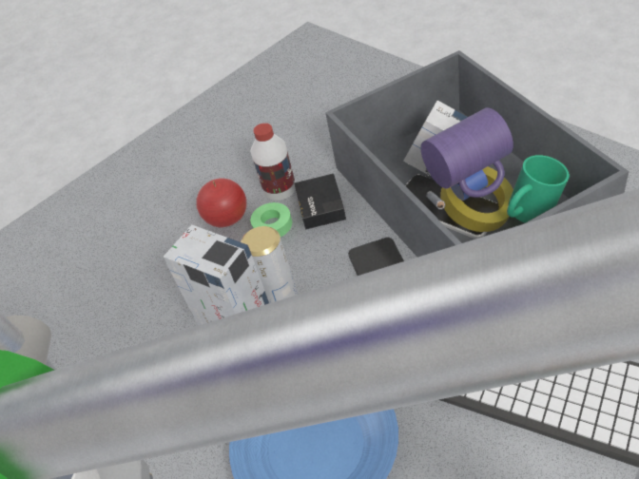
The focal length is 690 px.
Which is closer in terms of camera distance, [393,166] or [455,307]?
[455,307]

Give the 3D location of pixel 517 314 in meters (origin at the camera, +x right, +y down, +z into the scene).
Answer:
(0.069, 0.026, 0.238)

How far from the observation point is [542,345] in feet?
0.782

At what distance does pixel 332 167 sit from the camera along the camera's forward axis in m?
1.190

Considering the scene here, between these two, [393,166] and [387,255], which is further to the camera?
[393,166]

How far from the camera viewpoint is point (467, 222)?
100.6 cm

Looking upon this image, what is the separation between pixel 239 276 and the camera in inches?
34.68

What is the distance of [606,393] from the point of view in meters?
0.814

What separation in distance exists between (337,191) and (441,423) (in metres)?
0.421

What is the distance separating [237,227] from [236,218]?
0.030m

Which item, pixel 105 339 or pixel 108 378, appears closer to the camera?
pixel 108 378

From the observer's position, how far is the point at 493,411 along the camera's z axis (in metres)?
0.827

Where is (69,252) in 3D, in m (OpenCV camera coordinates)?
(-0.410, 0.021, 1.155)

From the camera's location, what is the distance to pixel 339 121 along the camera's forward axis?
107.9 centimetres

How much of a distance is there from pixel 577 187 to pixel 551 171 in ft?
0.191

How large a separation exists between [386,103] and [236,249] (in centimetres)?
41.6

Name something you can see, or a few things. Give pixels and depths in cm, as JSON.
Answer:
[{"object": "bottle", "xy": [272, 163], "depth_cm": 109.9}, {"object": "can", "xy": [271, 262], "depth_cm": 91.6}, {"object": "mug", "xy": [468, 151], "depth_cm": 92.6}]

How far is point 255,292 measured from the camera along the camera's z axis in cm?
92.7
